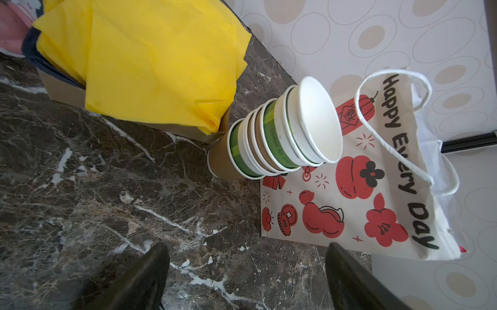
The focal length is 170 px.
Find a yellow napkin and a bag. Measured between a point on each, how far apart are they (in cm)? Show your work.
Yellow napkin: pixel (156, 54), depth ≈ 23.7 cm
Bag: pixel (370, 202), depth ≈ 21.8 cm
Difference in the image plane ≈ 33.4 cm
Depth difference = 23.7 - 21.8 = 1.9 cm
Total distance = √(difference in the image plane² + depth difference²) = √(33.4² + 1.9²) = 33.5 cm
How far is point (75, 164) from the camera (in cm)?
20.0
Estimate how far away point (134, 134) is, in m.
0.24
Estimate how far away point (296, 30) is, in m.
0.49
